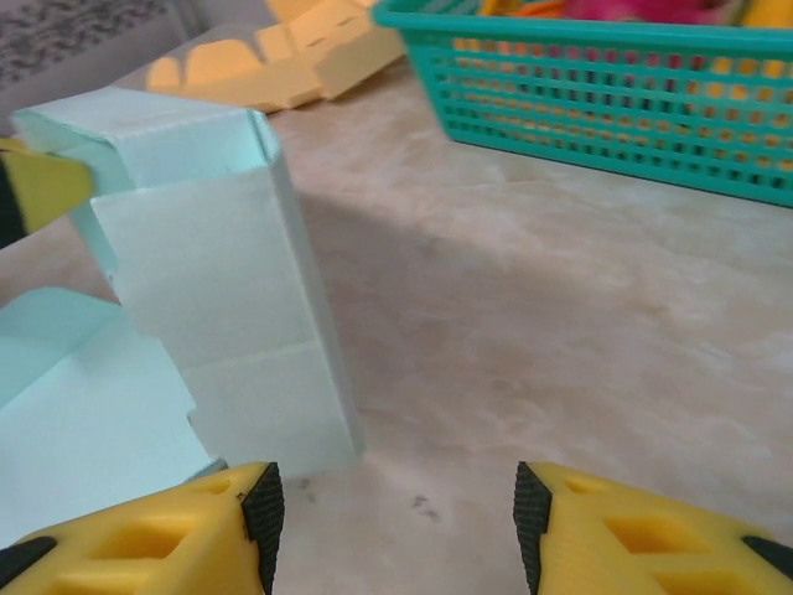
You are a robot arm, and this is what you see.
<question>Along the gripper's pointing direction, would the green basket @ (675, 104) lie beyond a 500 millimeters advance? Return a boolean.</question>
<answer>false</answer>
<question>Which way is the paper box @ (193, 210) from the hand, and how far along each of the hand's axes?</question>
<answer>left: 43 millimeters / up: 45 millimeters / forward: 33 millimeters</answer>
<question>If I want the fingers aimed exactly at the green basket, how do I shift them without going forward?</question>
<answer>right: 152 millimeters / up: 55 millimeters</answer>
